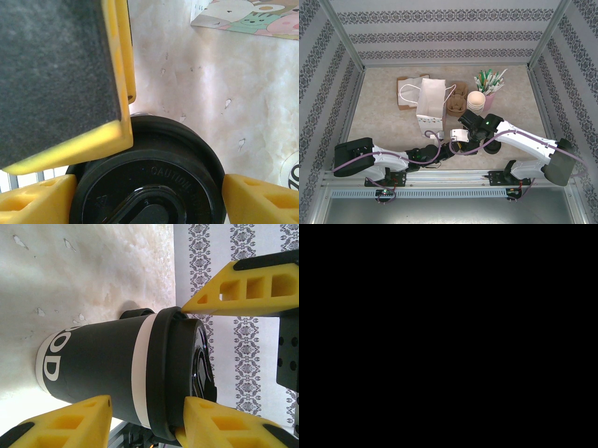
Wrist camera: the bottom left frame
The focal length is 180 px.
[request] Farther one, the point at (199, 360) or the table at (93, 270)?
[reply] the table at (93, 270)
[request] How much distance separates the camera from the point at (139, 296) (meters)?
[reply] approx. 0.335 meters
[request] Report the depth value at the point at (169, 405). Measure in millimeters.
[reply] approx. 93 millimeters
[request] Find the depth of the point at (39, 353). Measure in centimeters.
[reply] approx. 14.6 centimeters
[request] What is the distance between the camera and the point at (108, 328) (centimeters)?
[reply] approx. 12.7 centimeters
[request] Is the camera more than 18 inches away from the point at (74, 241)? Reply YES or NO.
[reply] NO
